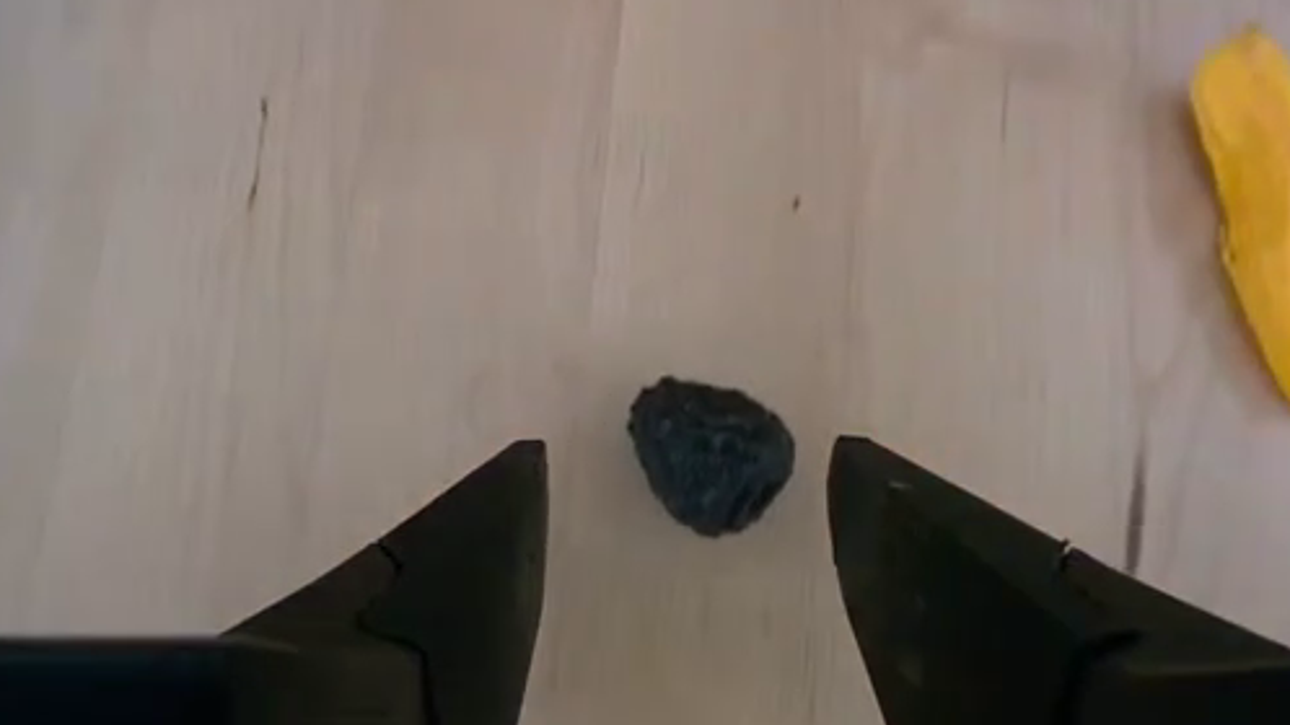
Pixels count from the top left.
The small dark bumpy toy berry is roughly 3 cm across.
